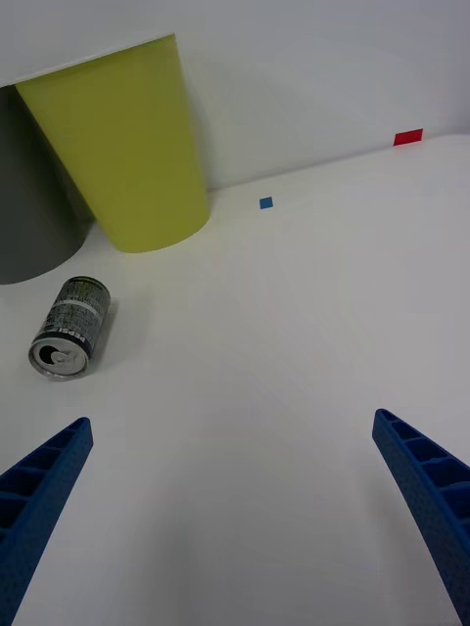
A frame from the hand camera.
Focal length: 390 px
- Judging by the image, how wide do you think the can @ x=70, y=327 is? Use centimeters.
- 5.2 centimeters
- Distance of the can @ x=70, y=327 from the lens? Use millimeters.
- 345 millimeters
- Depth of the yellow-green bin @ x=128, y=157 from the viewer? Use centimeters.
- 44.5 centimeters
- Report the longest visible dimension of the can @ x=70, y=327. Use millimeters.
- 111 millimeters
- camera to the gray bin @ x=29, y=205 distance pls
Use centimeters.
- 50.9 centimeters
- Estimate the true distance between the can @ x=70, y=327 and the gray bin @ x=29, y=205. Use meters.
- 0.258 meters
